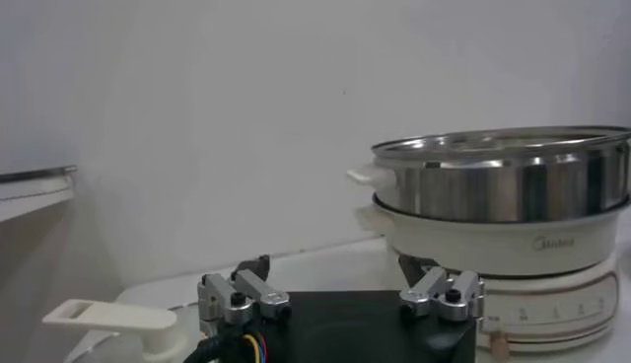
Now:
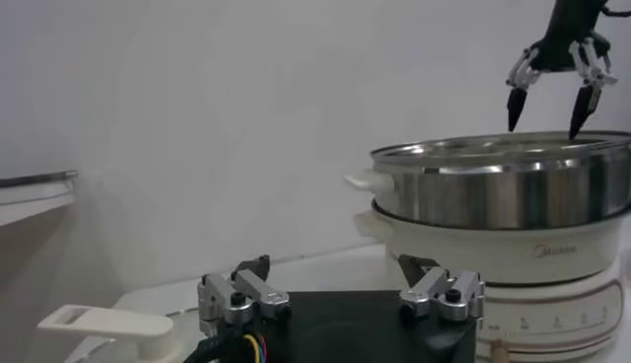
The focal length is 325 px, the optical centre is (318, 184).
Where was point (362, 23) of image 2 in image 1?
[361, 17]
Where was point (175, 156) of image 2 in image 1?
[174, 151]
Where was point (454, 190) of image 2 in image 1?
[455, 185]
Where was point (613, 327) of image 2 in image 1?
[610, 318]
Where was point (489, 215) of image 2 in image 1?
[490, 209]
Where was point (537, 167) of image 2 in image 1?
[537, 161]
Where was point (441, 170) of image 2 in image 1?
[442, 164]
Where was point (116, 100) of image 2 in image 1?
[115, 94]
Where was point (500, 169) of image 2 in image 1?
[500, 163]
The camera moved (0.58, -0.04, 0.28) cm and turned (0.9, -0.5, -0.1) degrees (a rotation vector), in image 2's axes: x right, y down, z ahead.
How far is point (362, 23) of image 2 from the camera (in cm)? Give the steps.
In image 1: (361, 17)
Lens distortion: small
Corrected for the turn = (361, 17) rotated by (-0.9, 0.5, 0.1) degrees = (364, 23)
Parallax in x = 364 - 362 = 2 px, too small to triangulate
Estimated depth ~ 64.2 cm
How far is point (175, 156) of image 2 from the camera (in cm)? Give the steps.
In image 1: (174, 151)
Lens distortion: small
Corrected for the turn = (174, 151) rotated by (-0.9, 0.5, 0.1) degrees = (178, 156)
Parallax in x = 178 - 175 = 3 px, too small to triangulate
Estimated depth ~ 62.4 cm
